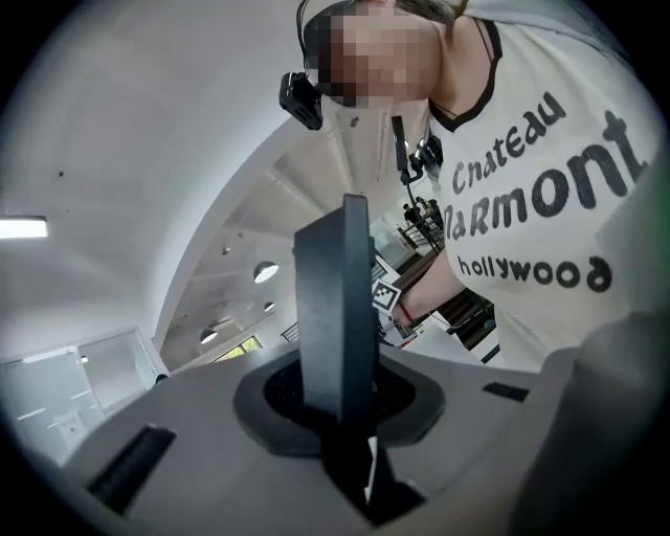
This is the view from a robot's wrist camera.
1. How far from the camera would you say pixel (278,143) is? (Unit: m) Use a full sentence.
Pixel (278,143) is at a depth of 0.94 m.
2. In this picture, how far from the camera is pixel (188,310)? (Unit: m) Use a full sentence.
By my estimate, pixel (188,310) is 3.61 m from the camera.
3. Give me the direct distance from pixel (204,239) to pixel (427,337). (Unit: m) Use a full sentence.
distance from pixel (204,239) to pixel (427,337) is roughly 1.70 m
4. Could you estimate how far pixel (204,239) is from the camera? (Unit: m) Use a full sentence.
The camera sees pixel (204,239) at a depth of 1.13 m.
